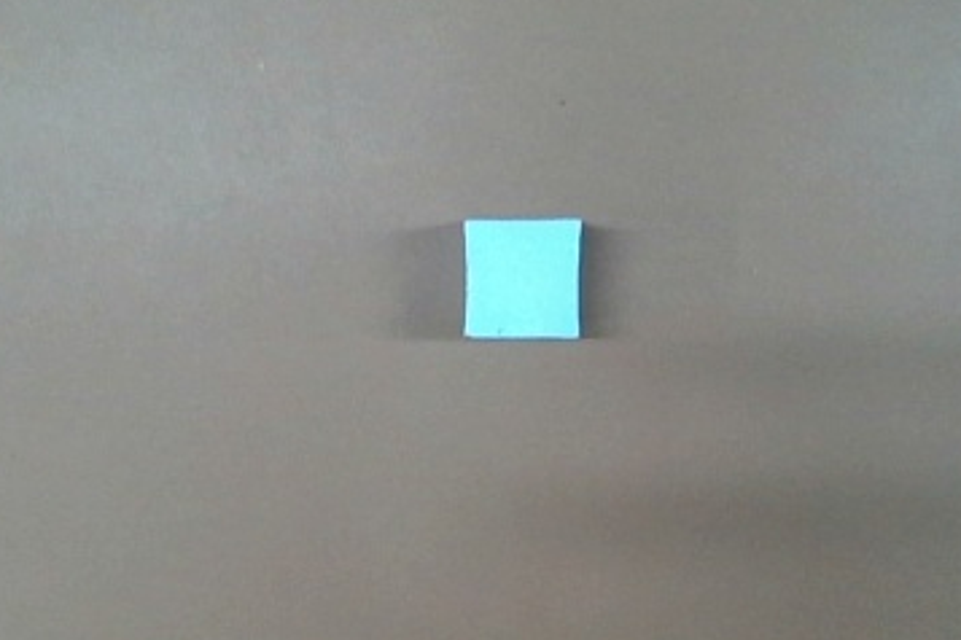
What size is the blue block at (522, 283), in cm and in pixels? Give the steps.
True size ≈ 5.9 cm
Edge pixels: (522, 221), (522, 337)
Size in pixels = 337 − 221 = 116 px
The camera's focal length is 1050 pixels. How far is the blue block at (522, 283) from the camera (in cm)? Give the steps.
Depth = focal length × true size / size in pixels = 1050 × 5.9 / 116 = 53.4 cm
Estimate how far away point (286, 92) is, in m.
0.578
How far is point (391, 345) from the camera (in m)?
0.600
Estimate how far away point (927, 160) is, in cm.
56.9
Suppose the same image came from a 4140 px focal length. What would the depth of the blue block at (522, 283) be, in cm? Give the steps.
Depth = focal length × true size / size in pixels = 4140 × 5.9 / 116 = 210.6 cm
